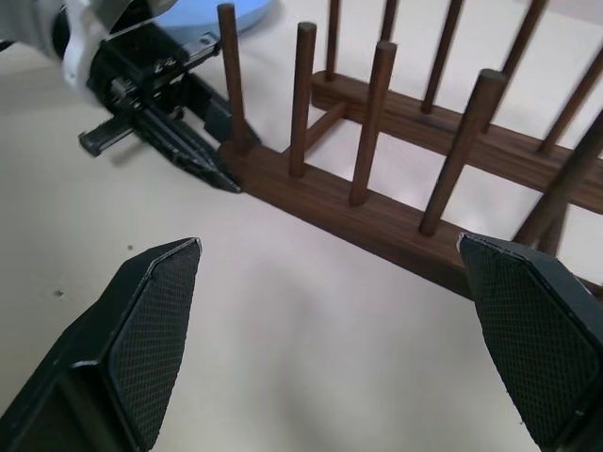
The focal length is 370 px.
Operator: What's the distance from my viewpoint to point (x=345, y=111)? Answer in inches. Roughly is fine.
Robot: About 11 in from the camera.
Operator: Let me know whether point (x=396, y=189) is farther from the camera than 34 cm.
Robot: No.
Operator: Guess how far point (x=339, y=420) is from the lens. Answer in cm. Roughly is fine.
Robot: The camera is 14 cm from point (x=339, y=420).
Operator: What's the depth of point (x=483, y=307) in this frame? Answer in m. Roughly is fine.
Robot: It's about 0.09 m away.
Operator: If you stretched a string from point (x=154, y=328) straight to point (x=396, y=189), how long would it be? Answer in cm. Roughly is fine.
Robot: Just about 18 cm.
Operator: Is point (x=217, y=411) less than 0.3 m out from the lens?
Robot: Yes.
